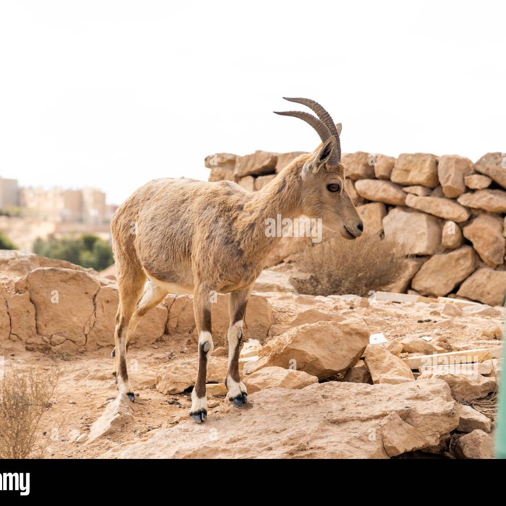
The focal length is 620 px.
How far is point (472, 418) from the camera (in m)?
4.840
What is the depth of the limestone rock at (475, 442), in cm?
452.3
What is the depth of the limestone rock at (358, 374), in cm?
618.4
